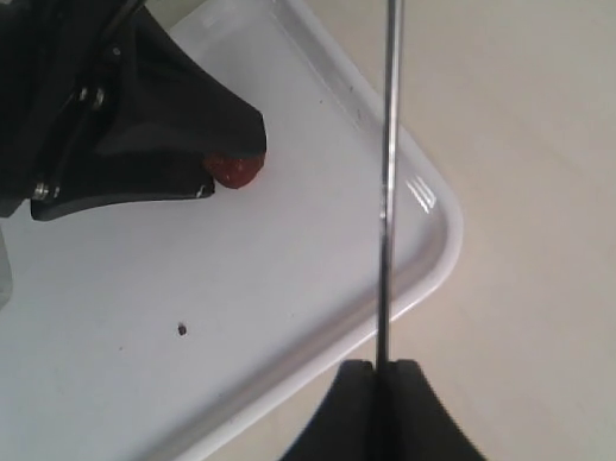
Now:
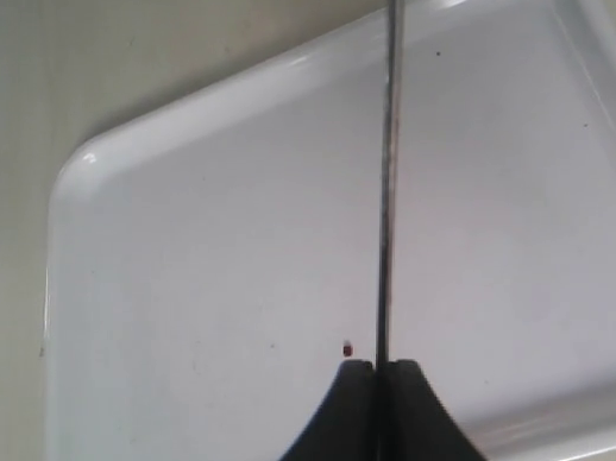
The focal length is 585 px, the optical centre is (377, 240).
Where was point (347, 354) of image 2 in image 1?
[182, 333]
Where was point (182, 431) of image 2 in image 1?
[63, 442]
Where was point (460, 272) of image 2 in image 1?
[256, 239]
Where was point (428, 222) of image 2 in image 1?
[223, 209]
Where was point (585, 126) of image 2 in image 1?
[320, 103]
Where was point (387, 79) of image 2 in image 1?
hidden
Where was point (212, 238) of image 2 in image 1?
[49, 277]
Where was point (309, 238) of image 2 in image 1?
[132, 251]
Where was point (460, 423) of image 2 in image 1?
[280, 351]
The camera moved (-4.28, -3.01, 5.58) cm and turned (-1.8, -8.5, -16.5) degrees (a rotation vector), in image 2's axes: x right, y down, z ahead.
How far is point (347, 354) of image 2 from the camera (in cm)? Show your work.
Same point in image 1: (182, 333)
Lens distortion: small
Without the rotation = (182, 333) rotated by (1.8, 8.5, 16.5) degrees = (259, 267)
Disparity in x = 259 - 347 = -88 px
Pixels from centre = 259 - 377 = -118 px
Depth = (focal length × move right - pixels from centre × move ahead) / disparity = (585 × (-4.28) - (-118) × 5.58) / (-88) = (-2503.8 - (-658.44)) / (-88) = -1845.36 / (-88) = 21.0 cm
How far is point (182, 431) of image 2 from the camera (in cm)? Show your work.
Same point in image 1: (63, 442)
Lens distortion: small
Without the rotation = (63, 442) rotated by (1.8, 8.5, 16.5) degrees = (131, 331)
Disparity in y = 331 - 431 = -100 px
Pixels from centre = 331 - 240 = 91 px
Depth = (focal length × move down - pixels from centre × move ahead) / disparity = (585 × (-3.01) - 91 × 5.58) / (-100) = (-1760.85 - 507.78) / (-100) = -2268.63 / (-100) = 22.7 cm
